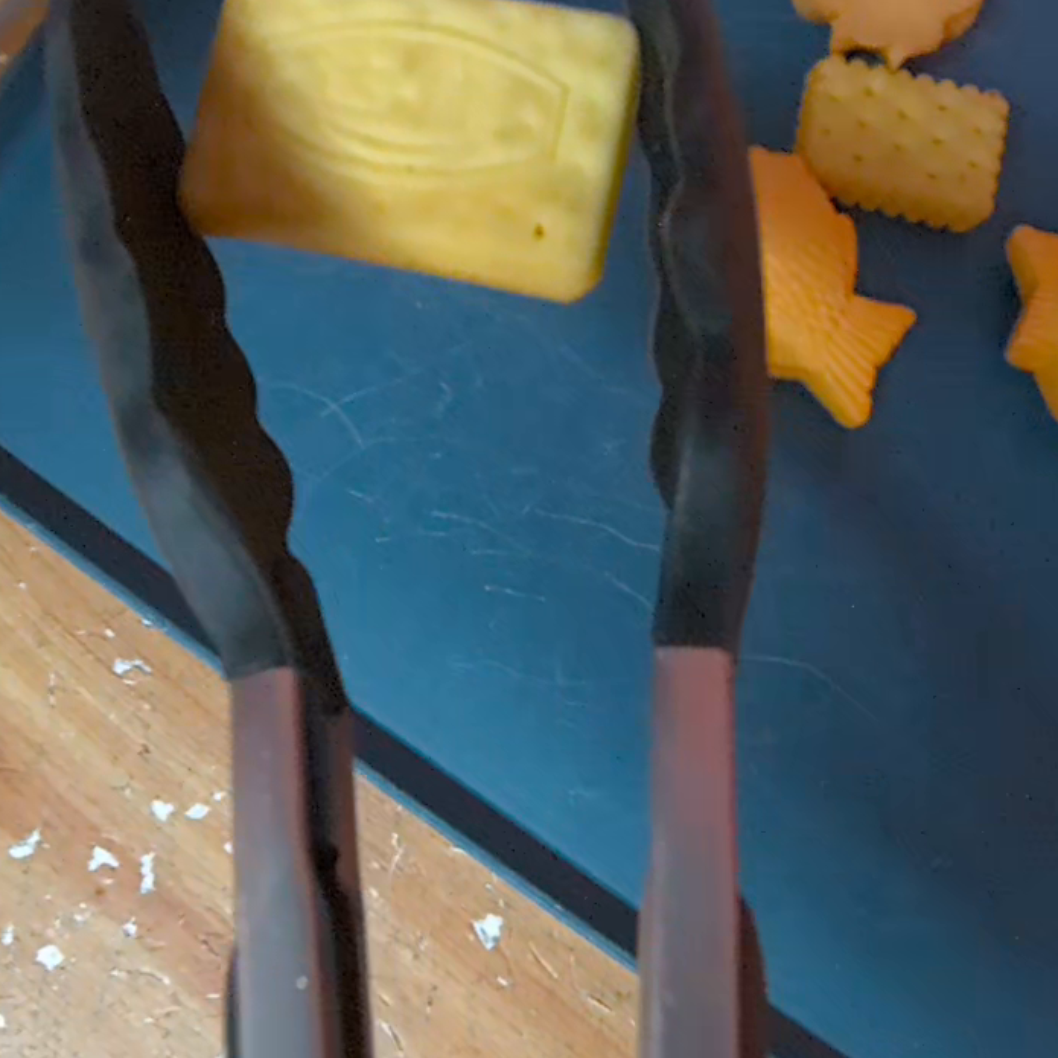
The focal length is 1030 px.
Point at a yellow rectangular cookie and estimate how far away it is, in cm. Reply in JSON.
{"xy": [410, 128], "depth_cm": 11.5}
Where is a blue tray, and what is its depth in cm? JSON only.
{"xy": [1049, 681], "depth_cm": 23.6}
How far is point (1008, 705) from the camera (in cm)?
23.5
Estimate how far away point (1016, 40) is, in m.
0.26
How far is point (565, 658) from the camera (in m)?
0.24
